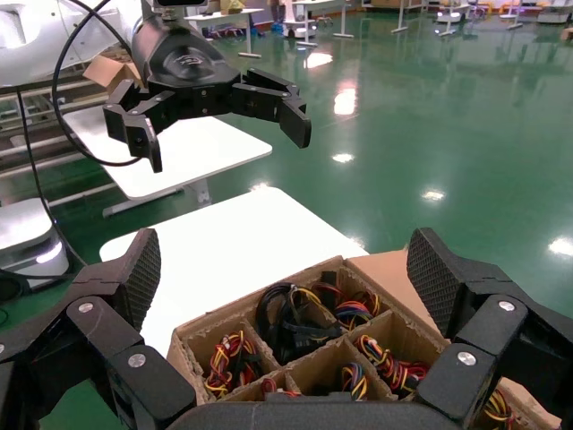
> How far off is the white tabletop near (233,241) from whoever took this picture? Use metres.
Approximately 1.035m.
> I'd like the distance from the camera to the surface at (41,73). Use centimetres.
Approximately 51.7cm.
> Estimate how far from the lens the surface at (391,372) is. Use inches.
Approximately 15.8in.
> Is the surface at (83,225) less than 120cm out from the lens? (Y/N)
N.
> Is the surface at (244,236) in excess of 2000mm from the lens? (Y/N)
N.
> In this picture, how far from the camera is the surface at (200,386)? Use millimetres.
Approximately 388mm.
